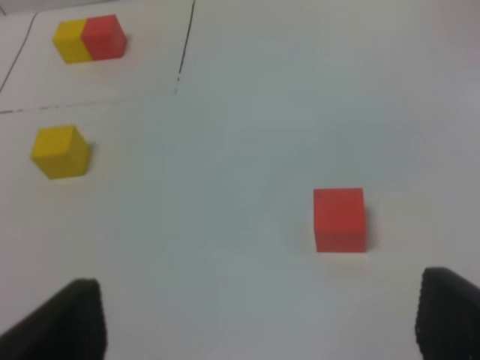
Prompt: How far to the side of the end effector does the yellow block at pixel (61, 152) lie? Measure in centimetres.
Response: Left: 17.2 cm.

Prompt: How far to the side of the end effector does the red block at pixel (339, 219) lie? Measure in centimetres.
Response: Right: 8.2 cm.

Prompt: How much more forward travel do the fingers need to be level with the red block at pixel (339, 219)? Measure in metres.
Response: Approx. 0.221 m.

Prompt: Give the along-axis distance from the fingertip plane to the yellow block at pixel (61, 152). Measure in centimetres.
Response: Approx. 34.0 cm.

